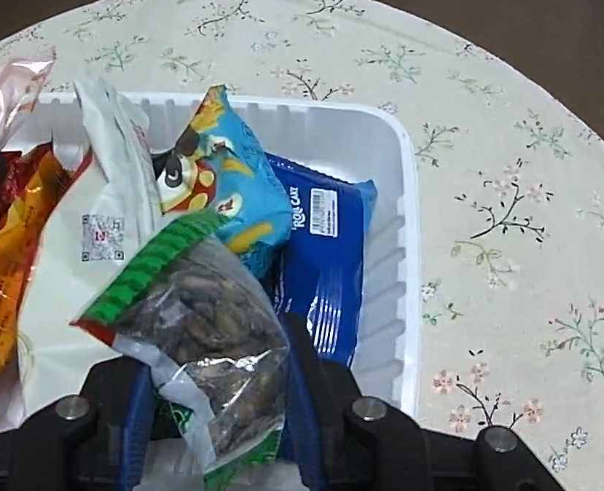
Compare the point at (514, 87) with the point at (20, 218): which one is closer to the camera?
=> the point at (20, 218)
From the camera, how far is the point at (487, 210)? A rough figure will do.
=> 0.22m
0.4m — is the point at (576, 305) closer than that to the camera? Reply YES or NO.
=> YES
